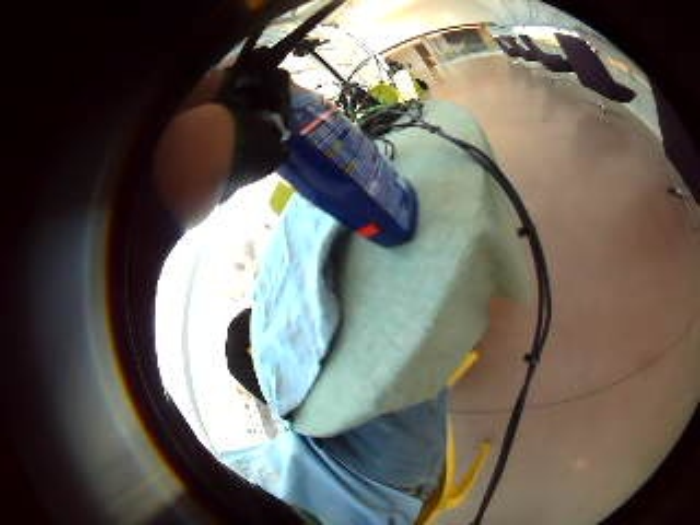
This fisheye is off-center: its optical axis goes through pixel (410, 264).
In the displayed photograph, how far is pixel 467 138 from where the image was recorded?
16.6 cm

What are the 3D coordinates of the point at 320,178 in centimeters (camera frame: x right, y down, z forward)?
(-5.6, -5.3, 9.3)

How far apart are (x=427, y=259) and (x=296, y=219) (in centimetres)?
40.9

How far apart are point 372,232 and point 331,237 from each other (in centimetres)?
8.1

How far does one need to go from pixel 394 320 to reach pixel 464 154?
0.568 feet

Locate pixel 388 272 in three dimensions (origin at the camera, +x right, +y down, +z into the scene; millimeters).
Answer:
(-20, 7, 154)

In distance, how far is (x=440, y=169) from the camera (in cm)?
16.9

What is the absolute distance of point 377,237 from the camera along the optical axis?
0.145 meters

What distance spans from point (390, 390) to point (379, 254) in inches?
4.68

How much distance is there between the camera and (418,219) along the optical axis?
15.8cm

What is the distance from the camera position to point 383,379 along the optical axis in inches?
4.69

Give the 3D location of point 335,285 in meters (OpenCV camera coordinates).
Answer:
(-0.083, 0.023, 0.186)

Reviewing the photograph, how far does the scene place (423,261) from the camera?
13.9 centimetres

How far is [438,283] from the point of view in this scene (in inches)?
4.93

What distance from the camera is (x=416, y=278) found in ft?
0.448

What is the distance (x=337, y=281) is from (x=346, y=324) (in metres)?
0.053

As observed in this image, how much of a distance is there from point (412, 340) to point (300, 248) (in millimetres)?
281

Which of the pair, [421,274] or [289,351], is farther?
[289,351]

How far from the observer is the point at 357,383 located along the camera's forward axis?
0.129 metres

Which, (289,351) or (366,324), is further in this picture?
(289,351)
